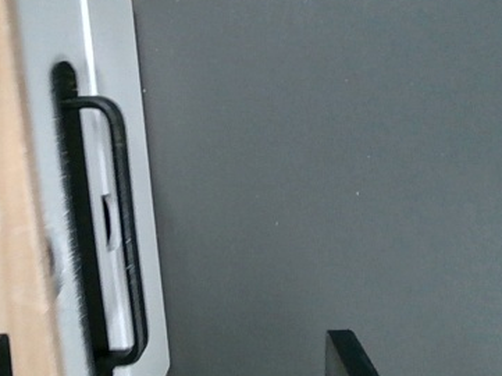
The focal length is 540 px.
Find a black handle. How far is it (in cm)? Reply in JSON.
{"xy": [106, 359], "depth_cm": 33.2}
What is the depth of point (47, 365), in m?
0.278
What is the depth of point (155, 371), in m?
0.446
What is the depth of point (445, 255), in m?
0.442
